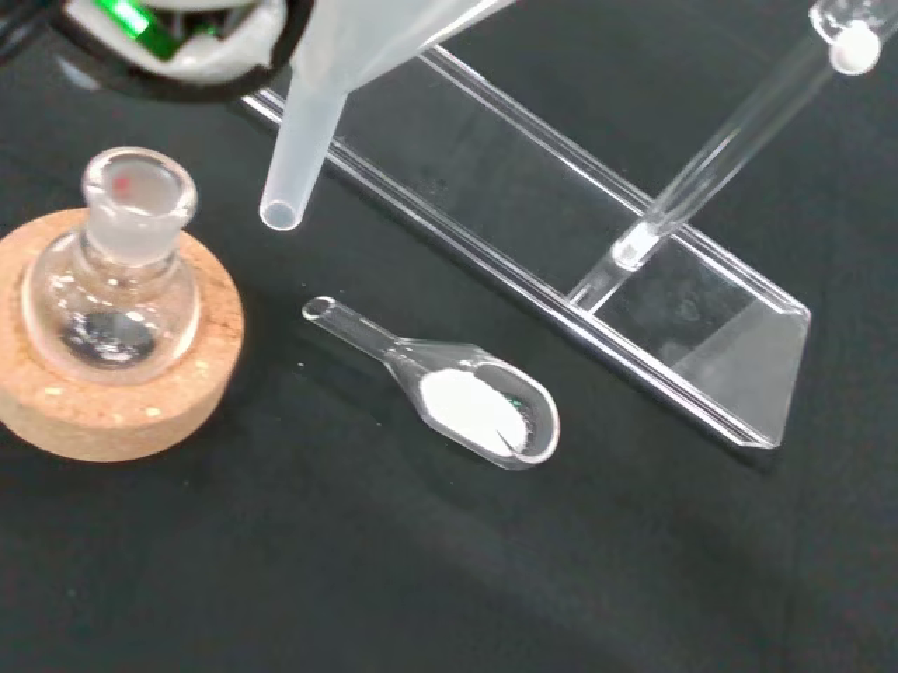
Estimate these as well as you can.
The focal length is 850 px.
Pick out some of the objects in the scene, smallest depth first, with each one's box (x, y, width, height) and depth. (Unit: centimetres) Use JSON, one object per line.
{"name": "round-bottom glass flask", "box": [21, 147, 180, 237], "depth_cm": 25.0}
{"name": "white powder", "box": [420, 369, 108, 87], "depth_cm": 32.2}
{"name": "glass weighing scoop", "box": [302, 297, 258, 173], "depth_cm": 32.2}
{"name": "clear acrylic stand", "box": [328, 48, 483, 401], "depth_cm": 40.2}

